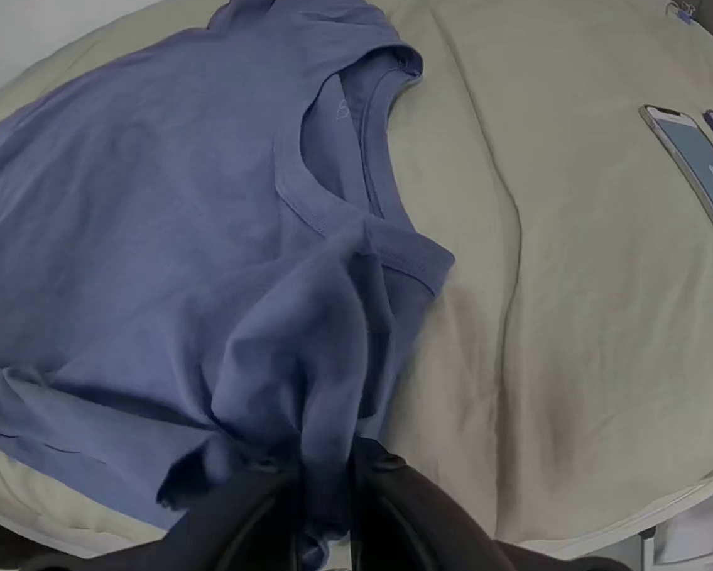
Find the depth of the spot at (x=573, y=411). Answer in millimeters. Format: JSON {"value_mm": 122}
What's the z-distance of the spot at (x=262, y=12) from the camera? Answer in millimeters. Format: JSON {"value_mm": 335}
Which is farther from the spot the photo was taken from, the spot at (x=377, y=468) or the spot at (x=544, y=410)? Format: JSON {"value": "spot at (x=544, y=410)"}
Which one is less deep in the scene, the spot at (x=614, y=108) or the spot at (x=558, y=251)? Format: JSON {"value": "spot at (x=558, y=251)"}
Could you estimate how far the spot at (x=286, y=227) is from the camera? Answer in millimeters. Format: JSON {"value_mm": 171}
